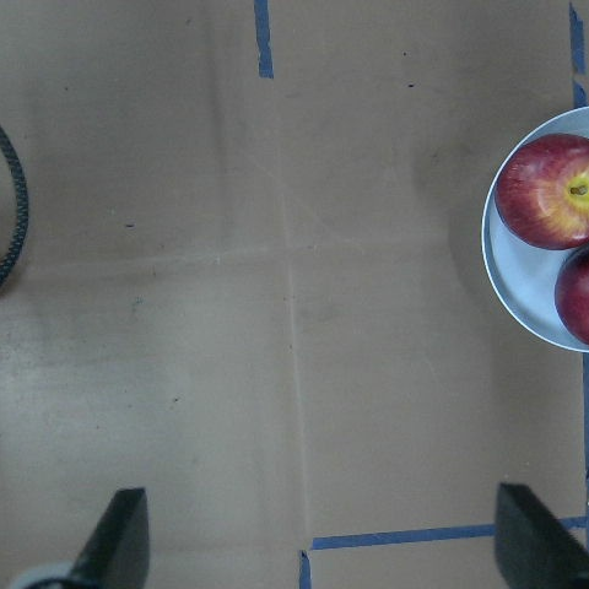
Is the plate at 523,270's pixel x-coordinate less than half the image width? no
Suppose two copies of the plate at 523,270 slid sideways at the same speed in opposite directions. Which way, right or left, is the one that exits the photo last going? left
